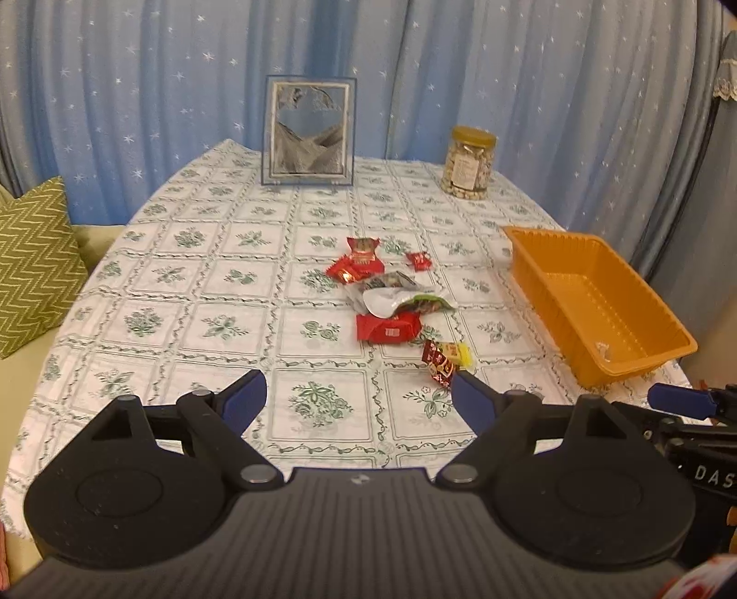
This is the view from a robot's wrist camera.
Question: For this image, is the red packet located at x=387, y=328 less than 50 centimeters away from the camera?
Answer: yep

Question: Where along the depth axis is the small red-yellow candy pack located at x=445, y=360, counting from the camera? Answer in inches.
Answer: 11.8 inches

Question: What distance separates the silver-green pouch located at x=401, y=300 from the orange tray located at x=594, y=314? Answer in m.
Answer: 0.311 meters

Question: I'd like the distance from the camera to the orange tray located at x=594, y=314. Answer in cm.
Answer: 41.5 centimeters

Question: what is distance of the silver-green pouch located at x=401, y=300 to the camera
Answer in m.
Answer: 0.336 meters

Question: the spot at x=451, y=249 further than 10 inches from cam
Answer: yep

